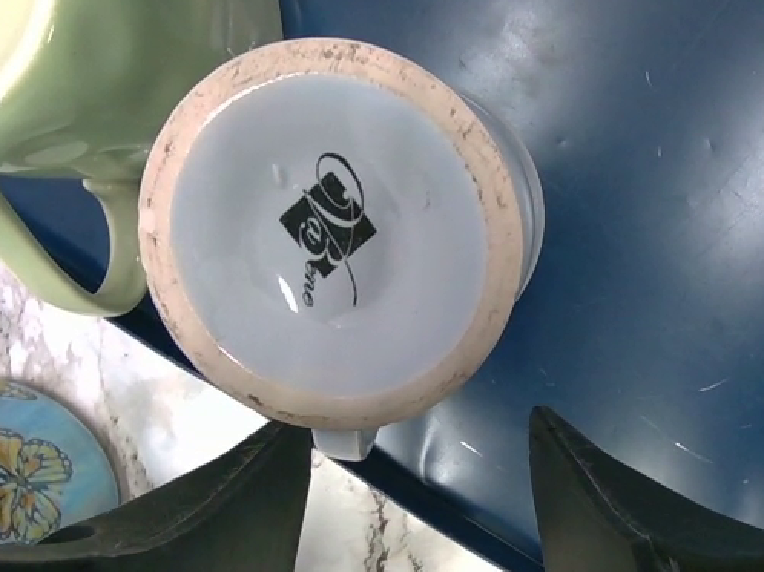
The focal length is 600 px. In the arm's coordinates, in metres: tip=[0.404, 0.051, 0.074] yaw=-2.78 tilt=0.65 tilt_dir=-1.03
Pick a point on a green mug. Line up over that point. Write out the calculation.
Green mug: pixel (74, 65)
Going straight down, the gripper lands at: (448, 365)
Offset right in the picture ≈ -0.057 m
Offset up in the picture ≈ 0.078 m
Picture right, in the arm's axes = (cos(yaw), sin(yaw)) = (cos(-2.78), sin(-2.78)) = (-0.935, -0.354)
Picture up, in the arm's axes = (-sin(yaw), cos(yaw)) = (0.354, -0.935)
Move = offset right * picture right + offset up * picture up = -0.057 * (-0.935, -0.354) + 0.078 * (0.354, -0.935) = (0.081, -0.053) m
New position = tip + move = (0.404, 0.051) + (0.081, -0.053) = (0.485, -0.002) m
Length of the move = sqrt(0.081^2 + (-0.053)^2) = 0.097 m
Lined up to begin with (within 0.02 m)? 0.097 >= 0.02, so no
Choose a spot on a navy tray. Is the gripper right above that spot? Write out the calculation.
Navy tray: pixel (721, 318)
Going straight down, the gripper lands at: (448, 365)
Offset right in the picture ≈ 0.088 m
Offset up in the picture ≈ 0.017 m
Picture right, in the arm's axes = (cos(yaw), sin(yaw)) = (cos(-2.78), sin(-2.78)) = (-0.935, -0.354)
Picture up, in the arm's axes = (-sin(yaw), cos(yaw)) = (0.354, -0.935)
Move = offset right * picture right + offset up * picture up = 0.088 * (-0.935, -0.354) + 0.017 * (0.354, -0.935) = (-0.076, -0.047) m
New position = tip + move = (0.404, 0.051) + (-0.076, -0.047) = (0.328, 0.004) m
Length of the move = sqrt((-0.076)^2 + (-0.047)^2) = 0.089 m
Lined up (within 0.02 m)? 0.089 >= 0.02, so no
